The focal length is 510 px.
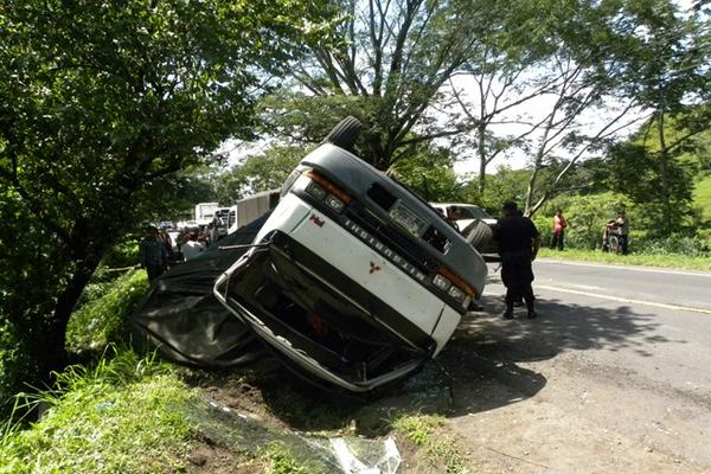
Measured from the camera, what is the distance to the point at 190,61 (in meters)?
6.60

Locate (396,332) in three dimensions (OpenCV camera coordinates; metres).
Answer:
(0.35, 0.81, 4.29)

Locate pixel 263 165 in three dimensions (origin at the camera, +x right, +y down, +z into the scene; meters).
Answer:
(-5.03, -3.92, 27.77)

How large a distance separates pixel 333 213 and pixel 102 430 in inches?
89.4

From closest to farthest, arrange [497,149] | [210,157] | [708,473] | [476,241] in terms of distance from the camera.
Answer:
[708,473] → [476,241] → [210,157] → [497,149]

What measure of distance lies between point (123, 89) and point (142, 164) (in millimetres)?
1568

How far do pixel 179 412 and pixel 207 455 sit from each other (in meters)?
0.53

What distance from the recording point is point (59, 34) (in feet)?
19.2

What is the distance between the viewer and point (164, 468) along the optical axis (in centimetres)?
304

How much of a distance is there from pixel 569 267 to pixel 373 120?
778 cm

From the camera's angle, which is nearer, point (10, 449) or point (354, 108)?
point (10, 449)

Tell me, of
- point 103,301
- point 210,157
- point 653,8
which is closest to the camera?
point 210,157

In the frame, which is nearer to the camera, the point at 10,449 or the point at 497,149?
the point at 10,449

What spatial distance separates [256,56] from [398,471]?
5.73 metres

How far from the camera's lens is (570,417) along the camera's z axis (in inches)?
148

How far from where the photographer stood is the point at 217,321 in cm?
525

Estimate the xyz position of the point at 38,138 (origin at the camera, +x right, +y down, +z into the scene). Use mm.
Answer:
(-3976, -1241, 6363)

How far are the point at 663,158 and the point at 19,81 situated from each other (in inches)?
815

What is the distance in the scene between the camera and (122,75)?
6.33 m

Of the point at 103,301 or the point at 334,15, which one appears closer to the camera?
the point at 334,15

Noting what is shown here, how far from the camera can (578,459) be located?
3.15 metres

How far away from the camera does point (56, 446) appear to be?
3.39m

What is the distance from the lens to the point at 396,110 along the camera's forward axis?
17.1 meters
